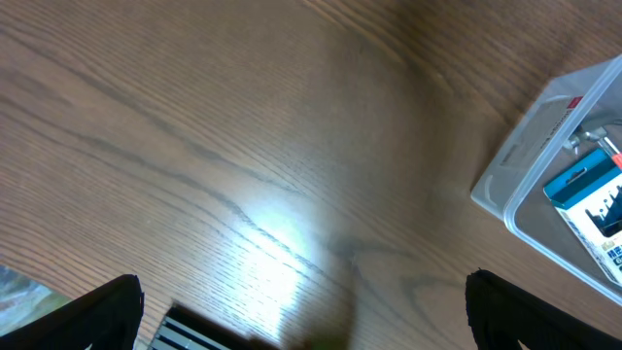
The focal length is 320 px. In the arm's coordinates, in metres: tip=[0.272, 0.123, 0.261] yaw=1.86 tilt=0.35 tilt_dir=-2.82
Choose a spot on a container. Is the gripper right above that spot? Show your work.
Container: pixel (581, 95)
Spot straight below the gripper: (314, 179)
Offset right in the image ≈ 0.224 m
Offset up in the image ≈ 0.085 m
Image right, in the arm's axes = (cos(yaw), sin(yaw)) = (cos(1.86), sin(1.86)) = (-0.285, 0.958)
Image up, in the arm's axes = (-sin(yaw), cos(yaw)) = (-0.958, -0.285)
Move = offset right * image right + offset up * image up = 0.224 * (-0.285, 0.958) + 0.085 * (-0.958, -0.285) = (-0.145, 0.190) m
New position = tip + move = (0.272, 0.123) + (-0.145, 0.190) = (0.127, 0.313) m
Distance to move = sqrt((-0.145)^2 + 0.190^2) = 0.239 m
Lined up (within 0.02 m)? 0.239 >= 0.02, so no
